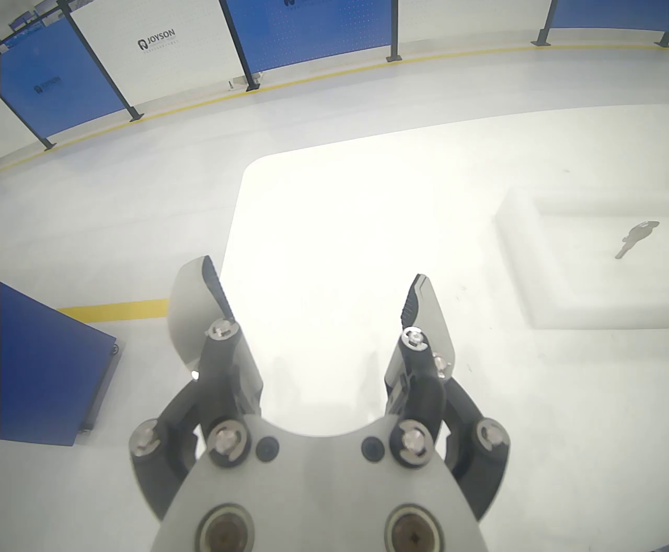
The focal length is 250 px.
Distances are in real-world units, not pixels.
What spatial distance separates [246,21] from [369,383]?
3.130m

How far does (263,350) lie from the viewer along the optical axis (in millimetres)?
276

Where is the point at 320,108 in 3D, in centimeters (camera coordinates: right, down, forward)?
(-4.1, -138.0, 202.9)

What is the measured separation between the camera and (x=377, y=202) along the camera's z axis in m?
0.371

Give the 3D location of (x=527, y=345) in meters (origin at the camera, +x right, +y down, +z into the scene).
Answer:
(0.190, 0.065, 0.227)

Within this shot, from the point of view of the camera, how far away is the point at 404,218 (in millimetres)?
345

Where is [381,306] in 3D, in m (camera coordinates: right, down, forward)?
(0.062, 0.033, 0.276)

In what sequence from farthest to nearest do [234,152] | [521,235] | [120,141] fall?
[120,141] → [234,152] → [521,235]

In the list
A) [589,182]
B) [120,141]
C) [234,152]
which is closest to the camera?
[589,182]

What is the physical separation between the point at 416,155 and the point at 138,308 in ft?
4.457

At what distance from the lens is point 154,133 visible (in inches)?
92.86

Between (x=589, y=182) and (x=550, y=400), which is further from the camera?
(x=589, y=182)

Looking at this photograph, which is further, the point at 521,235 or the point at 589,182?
the point at 589,182

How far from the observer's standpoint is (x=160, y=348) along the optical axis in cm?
104.2

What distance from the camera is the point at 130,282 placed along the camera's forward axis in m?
1.294

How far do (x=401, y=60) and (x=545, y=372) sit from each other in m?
3.112

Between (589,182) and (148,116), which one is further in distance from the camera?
(148,116)

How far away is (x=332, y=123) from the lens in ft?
6.132

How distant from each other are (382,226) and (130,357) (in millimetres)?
1224

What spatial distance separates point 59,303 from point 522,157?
204.4cm

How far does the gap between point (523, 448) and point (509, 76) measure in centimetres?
275.5

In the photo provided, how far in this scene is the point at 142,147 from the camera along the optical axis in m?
2.225

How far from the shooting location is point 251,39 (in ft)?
7.279
